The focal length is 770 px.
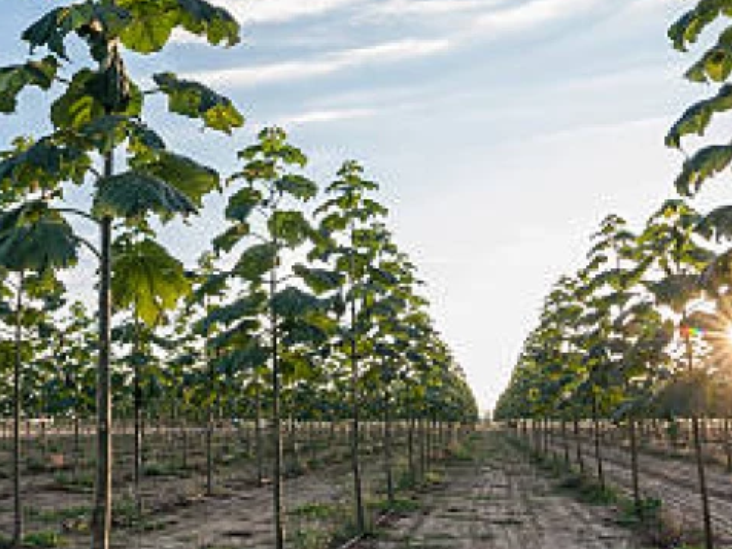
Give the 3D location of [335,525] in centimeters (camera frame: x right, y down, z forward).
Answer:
(-118, 767, 2391)

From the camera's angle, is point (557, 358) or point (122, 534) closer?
point (122, 534)

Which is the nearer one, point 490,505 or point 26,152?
point 26,152

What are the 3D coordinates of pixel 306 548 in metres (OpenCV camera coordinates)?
(-1.45, 5.90, 16.70)

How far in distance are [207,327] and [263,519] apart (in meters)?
13.8

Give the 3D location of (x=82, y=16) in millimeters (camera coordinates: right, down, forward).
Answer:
(-2626, -2373, 6686)

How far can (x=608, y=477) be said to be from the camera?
158 ft

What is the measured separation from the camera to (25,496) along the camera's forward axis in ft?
114

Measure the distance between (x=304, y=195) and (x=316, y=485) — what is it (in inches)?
1209

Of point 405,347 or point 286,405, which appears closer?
point 405,347

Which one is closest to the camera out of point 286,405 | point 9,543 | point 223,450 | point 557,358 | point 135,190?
point 135,190

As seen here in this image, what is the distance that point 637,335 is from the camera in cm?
2486

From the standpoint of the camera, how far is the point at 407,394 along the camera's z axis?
40.2 meters

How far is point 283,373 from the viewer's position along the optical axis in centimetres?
1637

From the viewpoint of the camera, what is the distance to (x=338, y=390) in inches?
1738

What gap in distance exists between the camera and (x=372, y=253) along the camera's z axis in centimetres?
2026

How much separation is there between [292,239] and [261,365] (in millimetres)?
2849

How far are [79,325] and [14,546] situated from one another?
64.8ft

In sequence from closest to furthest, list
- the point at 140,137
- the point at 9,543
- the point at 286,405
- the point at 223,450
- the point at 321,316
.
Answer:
the point at 140,137 < the point at 321,316 < the point at 9,543 < the point at 286,405 < the point at 223,450

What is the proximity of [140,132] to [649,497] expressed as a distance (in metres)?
29.5

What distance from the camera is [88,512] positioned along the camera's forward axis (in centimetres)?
2765

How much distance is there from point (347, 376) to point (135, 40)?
1844cm

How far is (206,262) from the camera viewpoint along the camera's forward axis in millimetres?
29448
